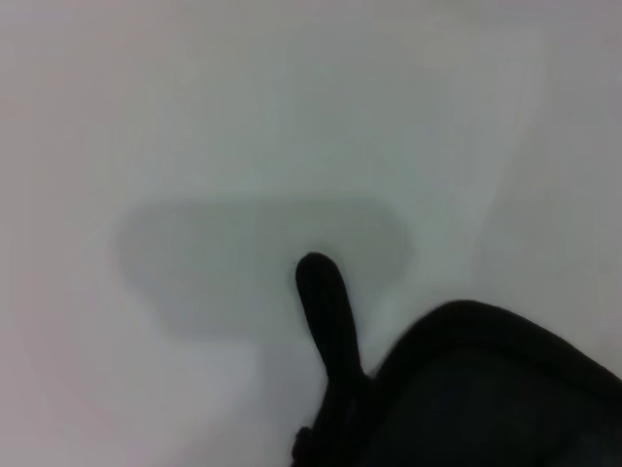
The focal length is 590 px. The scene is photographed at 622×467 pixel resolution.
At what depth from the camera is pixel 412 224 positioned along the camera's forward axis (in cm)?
21.9

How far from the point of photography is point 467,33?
0.773 ft

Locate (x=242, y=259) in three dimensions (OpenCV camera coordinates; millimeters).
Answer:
(-23, 9, 218)

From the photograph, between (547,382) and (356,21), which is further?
(356,21)

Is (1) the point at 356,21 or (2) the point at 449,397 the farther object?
(1) the point at 356,21

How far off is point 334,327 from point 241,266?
0.041m

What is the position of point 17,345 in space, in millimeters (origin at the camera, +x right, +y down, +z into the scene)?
(-102, 39, 213)

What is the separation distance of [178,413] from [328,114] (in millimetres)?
123

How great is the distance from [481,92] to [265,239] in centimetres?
10.1

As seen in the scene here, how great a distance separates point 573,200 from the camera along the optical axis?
220 mm

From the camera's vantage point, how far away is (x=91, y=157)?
22.8cm

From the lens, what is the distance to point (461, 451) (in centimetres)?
20.3

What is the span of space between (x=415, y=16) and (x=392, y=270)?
10.4 cm

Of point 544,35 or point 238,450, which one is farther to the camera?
point 544,35

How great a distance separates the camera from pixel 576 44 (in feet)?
0.766

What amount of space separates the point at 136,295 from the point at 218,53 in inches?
3.94

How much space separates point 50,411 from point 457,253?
154 millimetres

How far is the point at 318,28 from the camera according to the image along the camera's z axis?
0.780 feet

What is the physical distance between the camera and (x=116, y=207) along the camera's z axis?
0.732 feet

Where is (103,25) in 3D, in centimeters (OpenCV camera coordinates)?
(-8.1, -8.5, 24.0)

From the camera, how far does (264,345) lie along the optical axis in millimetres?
211
